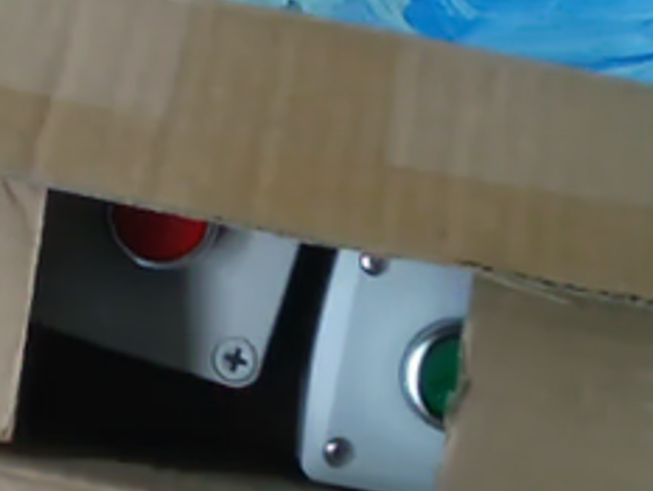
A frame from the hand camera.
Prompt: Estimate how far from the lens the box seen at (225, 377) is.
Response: The depth is 32.6 cm.

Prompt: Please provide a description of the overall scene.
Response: Brown cardboard surrounds an opening through which two light grey panels are visible against a dark interior. One panel bears a red button and the other a green button, each partly covered by the cardboard. A blue, painterly surface appears along the top edge of the picture.

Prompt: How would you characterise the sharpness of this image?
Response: Somewhat soft and blurry.

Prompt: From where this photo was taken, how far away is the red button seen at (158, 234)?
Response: It's about 32.0 cm away.

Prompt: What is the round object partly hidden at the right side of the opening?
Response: A green push button.

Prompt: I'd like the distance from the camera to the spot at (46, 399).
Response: It's 33.6 cm away.

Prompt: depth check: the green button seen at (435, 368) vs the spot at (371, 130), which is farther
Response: The farther one is the green button seen at (435, 368).

